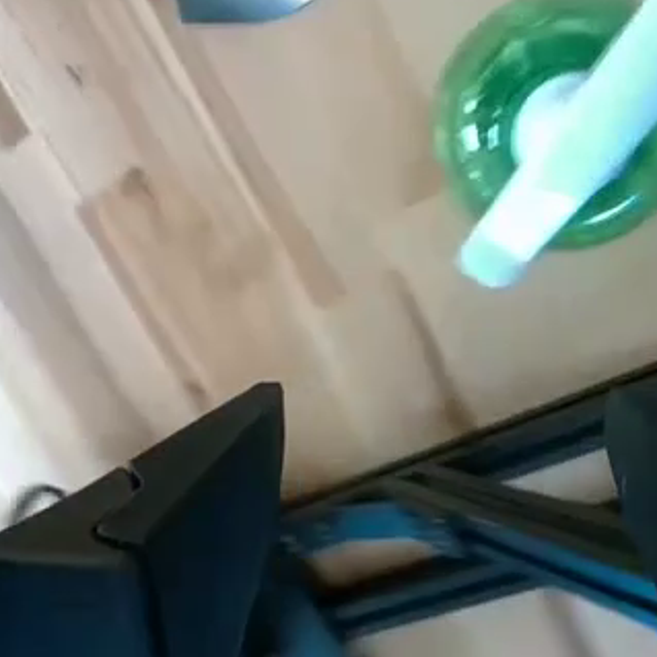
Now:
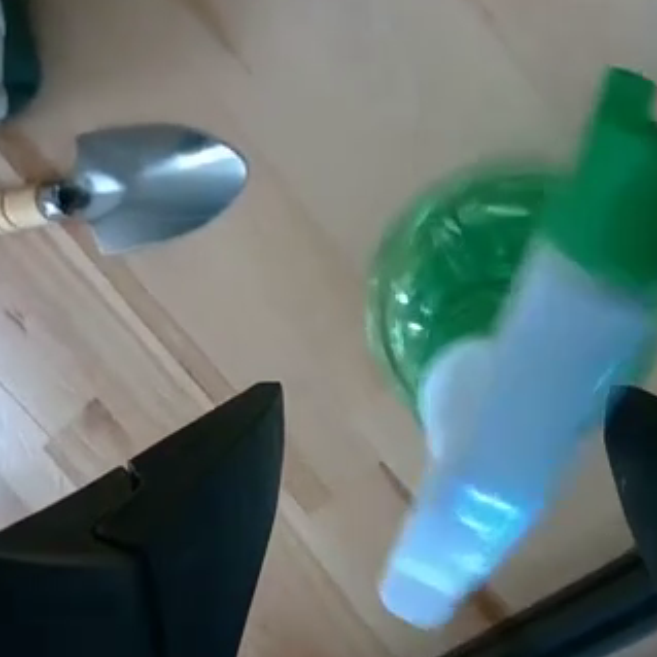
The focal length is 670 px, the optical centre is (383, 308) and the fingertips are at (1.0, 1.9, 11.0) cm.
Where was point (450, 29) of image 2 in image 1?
out of view
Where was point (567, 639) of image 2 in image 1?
[525, 446]
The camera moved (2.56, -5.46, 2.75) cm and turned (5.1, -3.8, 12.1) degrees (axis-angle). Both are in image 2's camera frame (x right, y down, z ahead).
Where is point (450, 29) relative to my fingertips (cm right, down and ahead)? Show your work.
Match in image 1: out of view, so can't triangulate
Estimated depth ≈ 22.1 cm
Right of the camera = (x - centre x) × depth / focal length = (450 - 383) × 22.1 / 670 = 2.2 cm
Down from the camera = (y - centre y) × depth / focal length = (29 - 308) × 22.1 / 670 = -9.2 cm
Offset = (right, down, depth) - fingertips = (2.2, -9.2, 22.1) - (1.0, 1.9, 11.0) = (1.2, -11.1, 11.1) cm
Would closing now pinch that exact spot? no
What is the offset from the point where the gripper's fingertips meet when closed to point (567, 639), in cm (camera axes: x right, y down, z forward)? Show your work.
Match in image 1: (525, 446)
Lens distortion: small
Corrected for the turn = (525, 446) rotated by (-5.1, 3.8, -12.1) degrees = (609, 473)
Shift in y = 473 - 639 = -166 px
Pixels from centre = 473 - 308 = 165 px
Depth = (focal length × move down - pixels from centre × move ahead) / shift = (670 × (-5.46) - 165 × 2.75) / (-166) = (-3658.2 - 453.75) / (-166) = -4111.95 / (-166) = 24.8 cm
Right of the camera ≈ 6.9 cm
Down from the camera ≈ 12.4 cm
Offset = (right, down, depth) - fingertips = (6.9, 12.4, 24.8) - (1.0, 1.9, 11.0) = (5.9, 10.5, 13.8) cm
Would closing now pinch that exact spot? no
